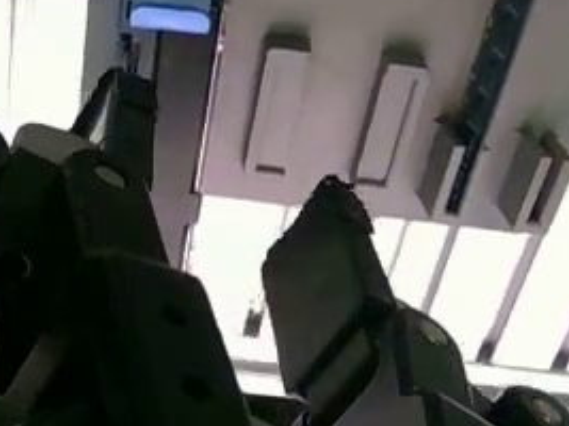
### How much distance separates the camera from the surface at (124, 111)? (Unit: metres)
0.135 metres, roughly.

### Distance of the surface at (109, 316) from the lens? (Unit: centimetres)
The depth is 8.4 centimetres.

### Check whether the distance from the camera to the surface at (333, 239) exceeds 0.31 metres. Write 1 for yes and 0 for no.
0

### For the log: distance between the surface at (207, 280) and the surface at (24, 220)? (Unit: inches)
~11.9 inches

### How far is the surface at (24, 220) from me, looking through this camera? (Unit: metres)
Estimated at 0.102 metres.

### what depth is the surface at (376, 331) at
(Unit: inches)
Roughly 5.0 inches from the viewpoint.

